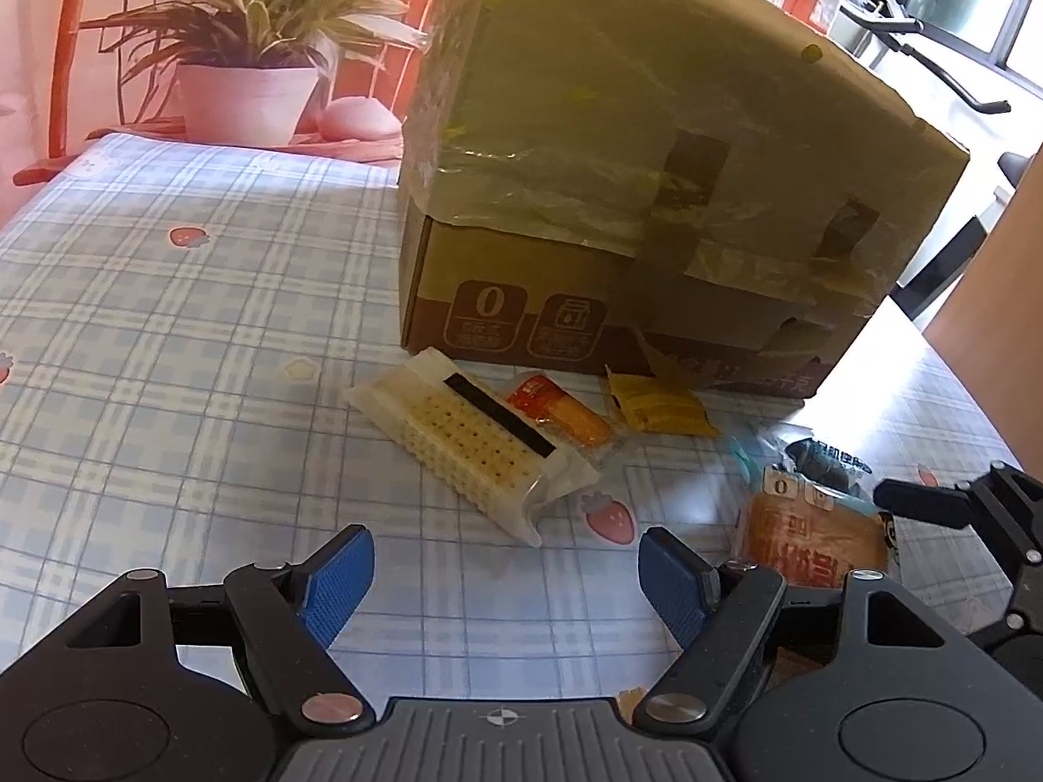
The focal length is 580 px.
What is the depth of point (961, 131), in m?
1.078
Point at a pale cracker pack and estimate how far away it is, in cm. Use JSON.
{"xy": [472, 453], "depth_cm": 24.5}
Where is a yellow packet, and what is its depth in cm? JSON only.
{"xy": [659, 406], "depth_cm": 31.8}
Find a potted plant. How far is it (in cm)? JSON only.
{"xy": [246, 68], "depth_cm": 44.3}
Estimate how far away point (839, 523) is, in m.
0.236
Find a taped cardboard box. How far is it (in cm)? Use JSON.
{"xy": [655, 184], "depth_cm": 24.2}
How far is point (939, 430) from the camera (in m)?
0.442
